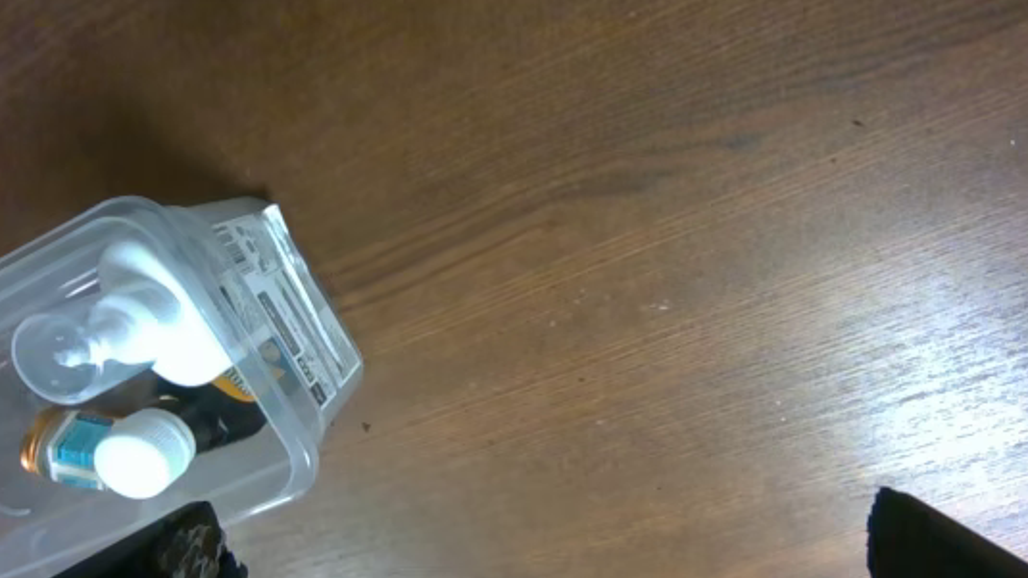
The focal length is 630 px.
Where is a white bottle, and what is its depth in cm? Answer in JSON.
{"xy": [85, 346], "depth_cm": 19.4}
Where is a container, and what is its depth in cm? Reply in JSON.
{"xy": [8, 529], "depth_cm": 40.8}
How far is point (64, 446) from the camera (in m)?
0.33
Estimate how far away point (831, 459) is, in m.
0.33
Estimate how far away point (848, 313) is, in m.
0.30
